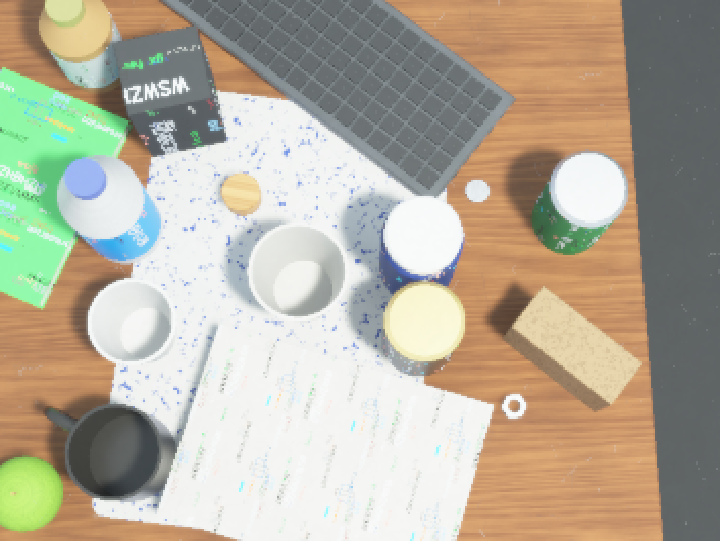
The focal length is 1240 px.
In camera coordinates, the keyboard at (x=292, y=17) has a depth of one hundred sixteen centimetres.
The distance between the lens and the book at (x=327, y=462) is one hundred seven centimetres.
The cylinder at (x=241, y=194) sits one hundred twelve centimetres from the camera.
